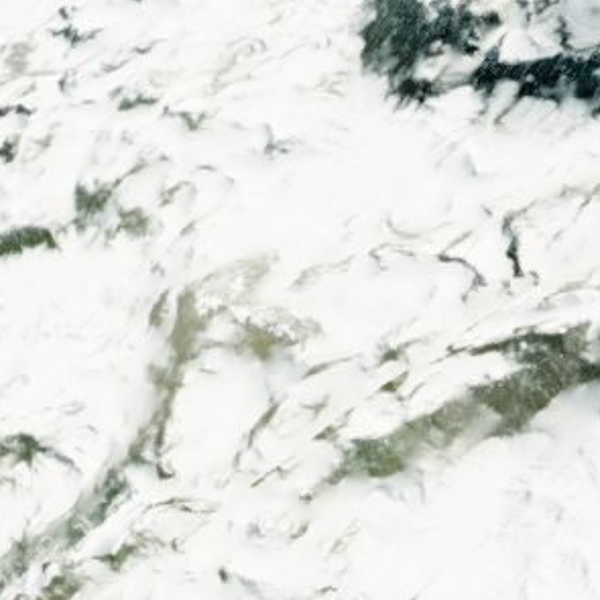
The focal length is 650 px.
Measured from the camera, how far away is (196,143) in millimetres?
4624

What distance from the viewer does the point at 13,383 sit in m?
3.90

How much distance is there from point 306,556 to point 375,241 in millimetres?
1779

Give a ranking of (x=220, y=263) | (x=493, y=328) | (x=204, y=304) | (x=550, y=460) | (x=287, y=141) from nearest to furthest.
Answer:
(x=550, y=460) < (x=493, y=328) < (x=204, y=304) < (x=220, y=263) < (x=287, y=141)

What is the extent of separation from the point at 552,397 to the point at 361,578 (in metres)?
1.21

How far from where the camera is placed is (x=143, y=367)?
12.4ft

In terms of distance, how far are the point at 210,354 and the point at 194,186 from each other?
1.42 metres

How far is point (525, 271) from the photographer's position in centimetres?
358

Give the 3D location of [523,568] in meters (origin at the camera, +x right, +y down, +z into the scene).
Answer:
(0.95, 1.17, 2.81)

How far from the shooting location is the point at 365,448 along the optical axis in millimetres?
3169

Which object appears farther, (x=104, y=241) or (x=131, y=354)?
(x=104, y=241)

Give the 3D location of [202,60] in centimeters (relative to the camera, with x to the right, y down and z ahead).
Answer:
(-78, -177, 518)

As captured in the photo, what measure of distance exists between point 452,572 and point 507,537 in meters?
0.29

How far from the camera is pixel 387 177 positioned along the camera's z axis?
13.7ft

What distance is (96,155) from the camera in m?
4.83

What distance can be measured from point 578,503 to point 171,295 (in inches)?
94.7

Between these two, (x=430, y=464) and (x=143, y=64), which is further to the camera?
(x=143, y=64)

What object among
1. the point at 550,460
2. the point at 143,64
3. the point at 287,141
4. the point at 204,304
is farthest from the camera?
the point at 143,64

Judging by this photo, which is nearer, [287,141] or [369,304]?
[369,304]

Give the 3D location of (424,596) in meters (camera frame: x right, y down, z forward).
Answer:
(0.54, 1.32, 2.81)

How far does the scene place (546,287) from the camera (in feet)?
11.5

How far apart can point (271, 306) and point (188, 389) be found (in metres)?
0.65

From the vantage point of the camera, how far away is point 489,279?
357 centimetres
